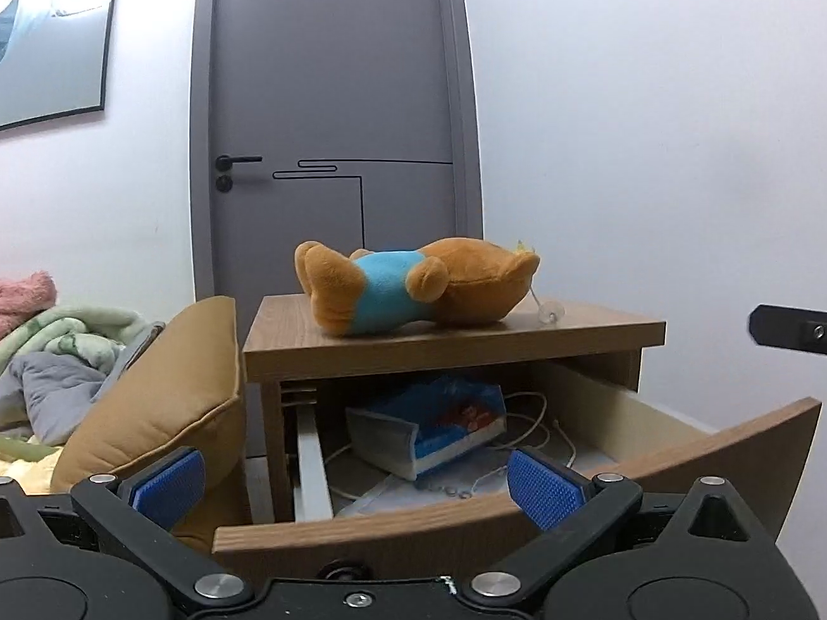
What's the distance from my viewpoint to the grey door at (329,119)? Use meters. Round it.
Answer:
I'd estimate 1.41 m.
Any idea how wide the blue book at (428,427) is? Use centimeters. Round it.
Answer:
Best guess: 9 cm.
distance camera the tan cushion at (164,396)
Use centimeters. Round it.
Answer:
Approximately 32 cm.
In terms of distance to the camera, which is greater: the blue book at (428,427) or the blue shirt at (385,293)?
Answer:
It's the blue book.
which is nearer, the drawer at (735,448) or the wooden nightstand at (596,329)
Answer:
The drawer is nearer.
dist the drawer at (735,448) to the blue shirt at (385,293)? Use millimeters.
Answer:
It comes to 269 mm.
